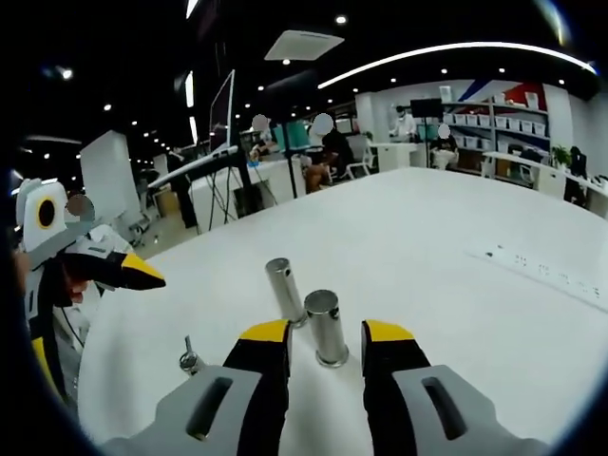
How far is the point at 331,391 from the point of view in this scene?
0.347ft

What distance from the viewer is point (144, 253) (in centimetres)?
232.6

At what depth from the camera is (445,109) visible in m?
3.614

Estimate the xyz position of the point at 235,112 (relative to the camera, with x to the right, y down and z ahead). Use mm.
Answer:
(-221, -324, 442)

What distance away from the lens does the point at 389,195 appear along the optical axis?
47.4 cm

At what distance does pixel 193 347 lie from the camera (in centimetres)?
14.6

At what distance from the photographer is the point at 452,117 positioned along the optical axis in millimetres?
3522

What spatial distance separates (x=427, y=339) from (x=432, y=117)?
400.3 cm

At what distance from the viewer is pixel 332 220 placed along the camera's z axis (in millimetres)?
379

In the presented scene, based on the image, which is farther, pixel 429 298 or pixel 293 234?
pixel 293 234

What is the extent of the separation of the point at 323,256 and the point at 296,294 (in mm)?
115

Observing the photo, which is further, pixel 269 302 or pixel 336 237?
pixel 336 237

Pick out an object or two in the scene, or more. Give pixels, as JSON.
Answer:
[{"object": "white power strip", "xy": [551, 266]}]

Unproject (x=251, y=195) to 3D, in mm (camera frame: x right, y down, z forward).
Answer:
(-250, -141, 731)

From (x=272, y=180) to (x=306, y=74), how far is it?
1108 mm

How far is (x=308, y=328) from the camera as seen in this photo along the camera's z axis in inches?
6.45

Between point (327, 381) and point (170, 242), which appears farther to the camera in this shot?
point (170, 242)

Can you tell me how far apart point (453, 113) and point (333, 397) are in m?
5.684
